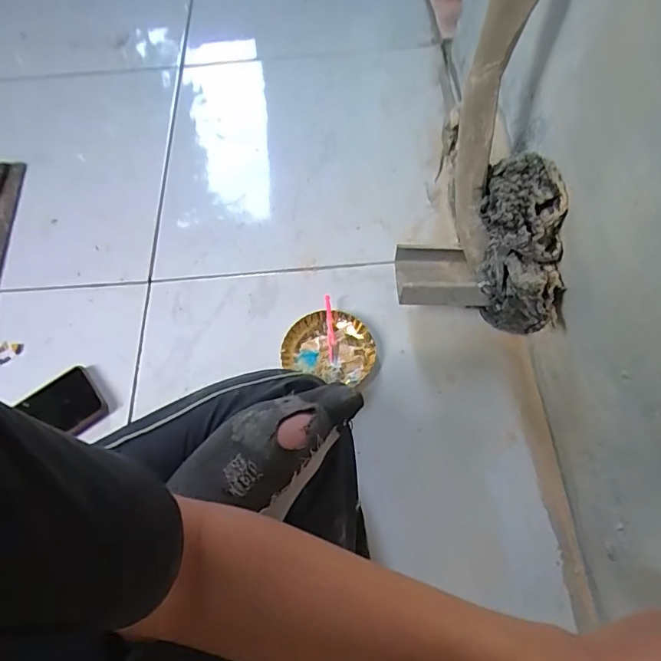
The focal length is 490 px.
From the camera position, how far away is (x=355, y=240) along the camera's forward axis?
71.1cm

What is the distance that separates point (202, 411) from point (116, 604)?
20.1cm

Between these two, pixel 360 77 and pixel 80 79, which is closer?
pixel 360 77

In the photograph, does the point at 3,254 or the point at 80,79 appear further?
the point at 80,79

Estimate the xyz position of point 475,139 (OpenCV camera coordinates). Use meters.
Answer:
(0.152, -0.200, 0.512)

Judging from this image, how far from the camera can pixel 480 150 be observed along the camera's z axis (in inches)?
20.42

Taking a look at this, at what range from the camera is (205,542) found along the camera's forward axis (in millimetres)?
299

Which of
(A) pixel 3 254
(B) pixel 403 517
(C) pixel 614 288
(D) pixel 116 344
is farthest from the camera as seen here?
(A) pixel 3 254

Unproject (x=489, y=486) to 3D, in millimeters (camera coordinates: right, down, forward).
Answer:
(182, 178, 557)

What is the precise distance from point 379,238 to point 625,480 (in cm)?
42.8

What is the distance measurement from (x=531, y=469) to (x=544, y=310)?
0.19 metres

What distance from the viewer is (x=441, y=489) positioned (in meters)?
0.56

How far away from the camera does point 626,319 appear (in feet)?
1.36

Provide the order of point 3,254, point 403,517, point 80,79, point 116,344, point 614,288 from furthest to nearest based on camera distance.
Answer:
point 80,79
point 3,254
point 116,344
point 403,517
point 614,288

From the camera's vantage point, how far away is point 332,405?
1.242 feet

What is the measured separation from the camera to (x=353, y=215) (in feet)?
2.35

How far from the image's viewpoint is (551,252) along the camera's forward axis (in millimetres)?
496

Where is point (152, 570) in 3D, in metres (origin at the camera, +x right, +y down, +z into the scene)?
(-0.098, 0.131, 0.267)

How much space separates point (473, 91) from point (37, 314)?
2.096ft

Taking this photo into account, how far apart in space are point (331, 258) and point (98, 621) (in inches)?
20.95

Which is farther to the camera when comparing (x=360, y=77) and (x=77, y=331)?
(x=360, y=77)

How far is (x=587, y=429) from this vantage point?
18.55 inches

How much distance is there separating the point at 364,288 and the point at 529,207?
0.24 meters
